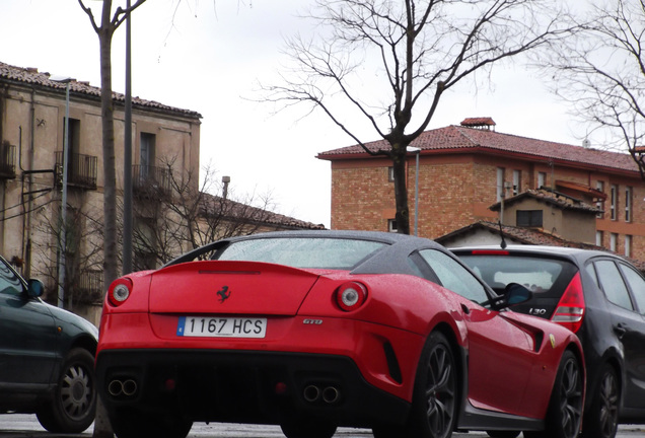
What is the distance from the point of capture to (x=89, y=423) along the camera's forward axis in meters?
10.8

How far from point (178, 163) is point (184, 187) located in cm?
458

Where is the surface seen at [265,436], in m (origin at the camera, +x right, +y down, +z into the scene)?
(-0.44, 1.67, 9.65)

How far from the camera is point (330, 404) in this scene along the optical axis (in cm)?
621

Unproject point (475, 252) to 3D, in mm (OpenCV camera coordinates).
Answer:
(1233, 274, 10156)

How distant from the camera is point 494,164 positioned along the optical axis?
246ft

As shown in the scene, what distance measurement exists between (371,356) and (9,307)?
4.41 m

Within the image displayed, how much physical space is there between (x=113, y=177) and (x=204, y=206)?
3377 cm

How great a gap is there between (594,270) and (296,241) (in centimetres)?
361

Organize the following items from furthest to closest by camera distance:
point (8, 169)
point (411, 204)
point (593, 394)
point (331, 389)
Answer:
point (411, 204) > point (8, 169) > point (593, 394) > point (331, 389)

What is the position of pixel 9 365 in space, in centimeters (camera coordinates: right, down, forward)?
(-239, 112, 960)

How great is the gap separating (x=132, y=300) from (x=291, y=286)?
2.91 ft

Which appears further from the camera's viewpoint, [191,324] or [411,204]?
[411,204]

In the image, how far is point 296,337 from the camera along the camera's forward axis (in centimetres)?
618

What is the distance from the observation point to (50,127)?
45562mm

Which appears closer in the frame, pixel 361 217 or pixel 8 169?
pixel 8 169

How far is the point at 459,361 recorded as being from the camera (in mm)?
6992

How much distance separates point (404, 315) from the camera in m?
6.37

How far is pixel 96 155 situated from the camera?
155ft

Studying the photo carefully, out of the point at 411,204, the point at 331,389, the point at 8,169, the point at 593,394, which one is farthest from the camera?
the point at 411,204

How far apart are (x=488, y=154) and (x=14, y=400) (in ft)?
217

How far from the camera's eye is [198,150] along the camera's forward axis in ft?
169
